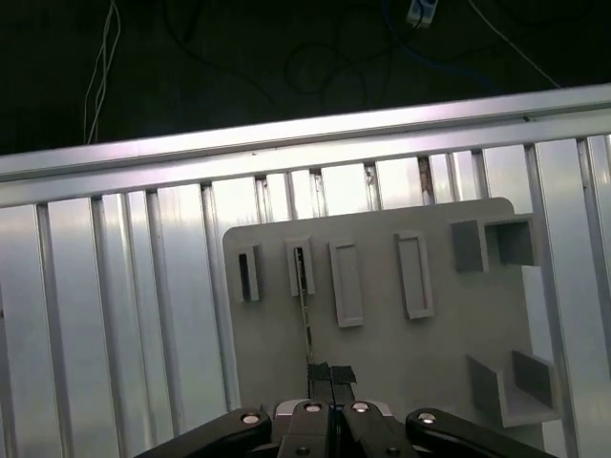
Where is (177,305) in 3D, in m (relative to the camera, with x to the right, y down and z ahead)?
(-0.091, 0.051, 0.271)

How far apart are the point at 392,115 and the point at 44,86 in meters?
1.23

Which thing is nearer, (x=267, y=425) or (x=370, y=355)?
(x=267, y=425)

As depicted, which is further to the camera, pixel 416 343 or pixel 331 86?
pixel 331 86

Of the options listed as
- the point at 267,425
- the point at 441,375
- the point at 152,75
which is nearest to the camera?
the point at 267,425

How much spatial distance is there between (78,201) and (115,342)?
10.5 centimetres

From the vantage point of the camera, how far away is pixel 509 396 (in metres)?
0.25

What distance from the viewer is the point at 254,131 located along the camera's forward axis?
0.28 metres

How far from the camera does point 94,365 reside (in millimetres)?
267

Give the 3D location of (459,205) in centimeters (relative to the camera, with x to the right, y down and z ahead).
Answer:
(11.1, -2.1, 26.9)

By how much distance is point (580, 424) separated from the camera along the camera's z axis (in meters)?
0.27

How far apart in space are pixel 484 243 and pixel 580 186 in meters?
0.11

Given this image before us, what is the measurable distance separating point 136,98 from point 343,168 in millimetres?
1043

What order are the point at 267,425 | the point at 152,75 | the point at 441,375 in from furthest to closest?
the point at 152,75
the point at 441,375
the point at 267,425

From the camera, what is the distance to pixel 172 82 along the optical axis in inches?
43.67

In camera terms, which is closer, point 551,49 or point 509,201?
point 509,201

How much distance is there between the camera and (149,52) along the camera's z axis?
111.3cm

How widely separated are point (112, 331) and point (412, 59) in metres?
1.13

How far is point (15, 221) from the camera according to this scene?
271mm

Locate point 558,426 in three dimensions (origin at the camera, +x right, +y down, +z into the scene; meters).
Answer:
(0.183, 0.139, 0.270)

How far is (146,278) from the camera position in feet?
0.89

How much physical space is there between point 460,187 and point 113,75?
1.16m

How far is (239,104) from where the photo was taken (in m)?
1.11
